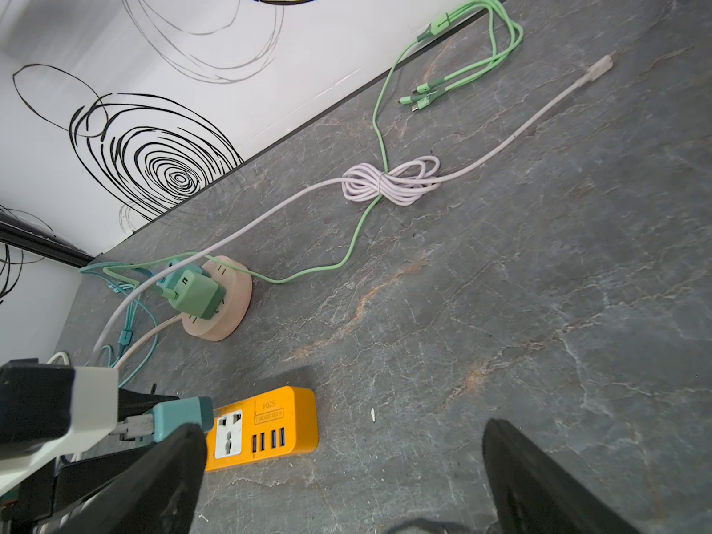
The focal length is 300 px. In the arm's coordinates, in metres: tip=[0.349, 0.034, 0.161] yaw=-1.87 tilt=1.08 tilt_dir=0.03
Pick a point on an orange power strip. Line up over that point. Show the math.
Orange power strip: at (264, 427)
Where the gripper would land: (453, 440)
Gap right in the image ≈ -0.151 m
Gap up in the image ≈ 0.011 m
Image right, in the arm's axes = (cos(yaw), sin(yaw)) = (cos(-1.87), sin(-1.87)) = (-0.295, -0.956)
Image up, in the arm's axes = (-sin(yaw), cos(yaw)) = (0.956, -0.295)
Move = gap right × image right + gap up × image up = -0.151 × (-0.295, -0.956) + 0.011 × (0.956, -0.295) = (0.055, 0.141) m
Target = tip + move = (0.349, 0.034) + (0.055, 0.141) = (0.404, 0.175) m
Distance to move = √(0.055² + 0.141²) = 0.151 m
Lined up before the move (within 0.02 m)? 0.151 ≥ 0.02, so no
